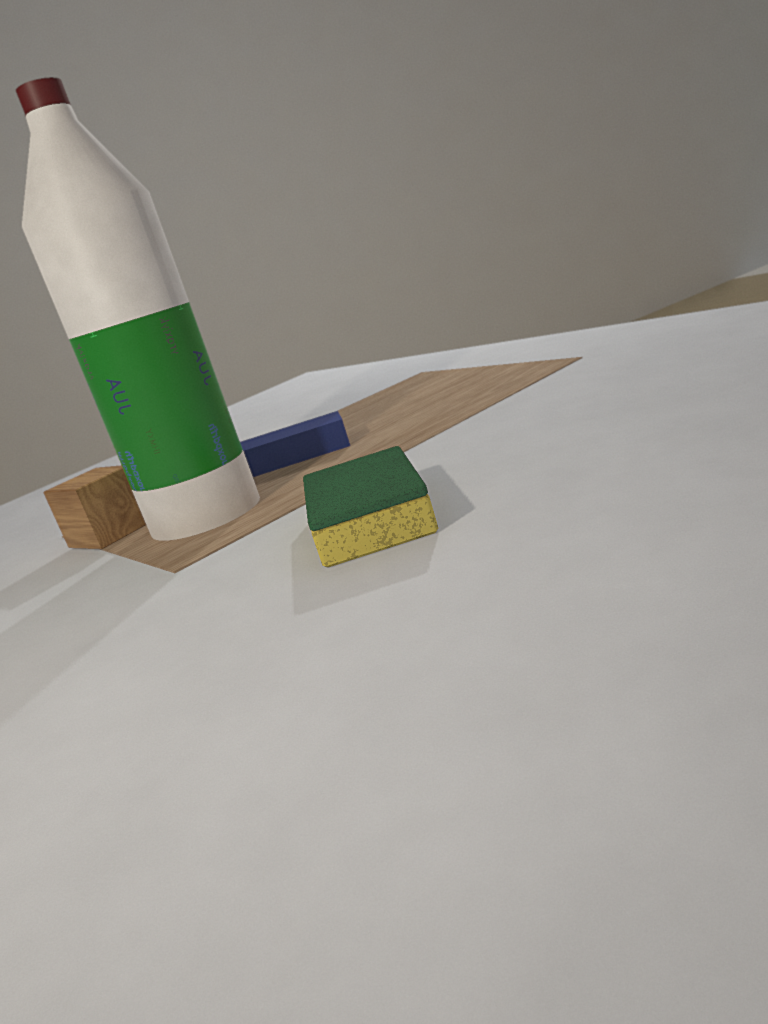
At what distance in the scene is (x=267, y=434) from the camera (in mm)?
710

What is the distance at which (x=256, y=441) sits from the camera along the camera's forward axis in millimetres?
694

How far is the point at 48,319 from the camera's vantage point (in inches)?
116.94

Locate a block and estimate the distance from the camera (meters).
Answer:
(295, 443), 0.677 meters

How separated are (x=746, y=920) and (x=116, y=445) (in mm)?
495

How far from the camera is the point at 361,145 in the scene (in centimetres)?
345.0

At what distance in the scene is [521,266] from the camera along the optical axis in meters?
3.952

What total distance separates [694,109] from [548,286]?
1.405 meters

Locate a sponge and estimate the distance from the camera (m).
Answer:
(367, 506), 0.426 m

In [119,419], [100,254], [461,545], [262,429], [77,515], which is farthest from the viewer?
[262,429]

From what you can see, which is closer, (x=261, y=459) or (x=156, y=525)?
(x=156, y=525)

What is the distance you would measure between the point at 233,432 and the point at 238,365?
2.866 metres

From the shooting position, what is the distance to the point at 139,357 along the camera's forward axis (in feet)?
1.725

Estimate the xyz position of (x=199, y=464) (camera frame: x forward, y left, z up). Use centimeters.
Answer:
(55.5, 13.2, 3.4)

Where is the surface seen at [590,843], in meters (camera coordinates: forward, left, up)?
(0.203, -0.054, -0.087)

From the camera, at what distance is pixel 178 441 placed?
21.50 inches

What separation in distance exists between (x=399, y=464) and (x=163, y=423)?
176mm

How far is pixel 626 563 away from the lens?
340mm

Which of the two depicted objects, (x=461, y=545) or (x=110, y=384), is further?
(x=110, y=384)
